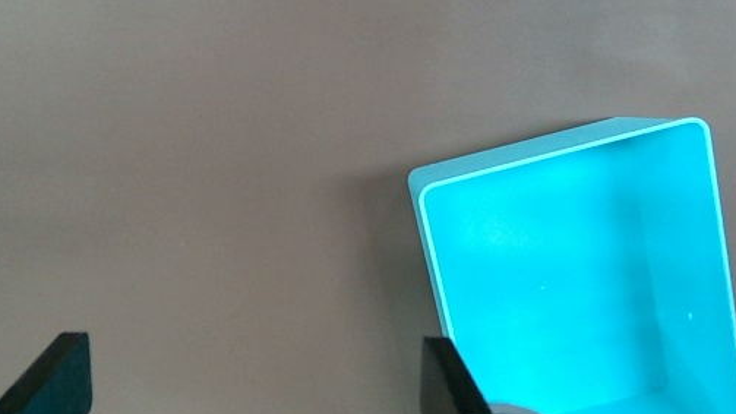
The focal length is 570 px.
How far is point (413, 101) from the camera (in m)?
0.550
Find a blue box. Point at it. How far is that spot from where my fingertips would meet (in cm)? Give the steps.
Where the fingertips would meet: at (262, 349), depth ~ 16.4 cm
Blue box: at (577, 253), depth ~ 57.3 cm
Forward = object depth - fingertip depth = 57.3 - 16.4 = 40.9 cm
Right of the fingertips ~ 29.3 cm
Down from the fingertips ~ 5.3 cm
Total distance = sqrt(forward**2 + right**2 + down**2) = sqrt(40.9**2 + 29.3**2 + 5.3**2) = 50.6 cm
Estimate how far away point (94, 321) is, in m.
0.581
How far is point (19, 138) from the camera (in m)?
0.550
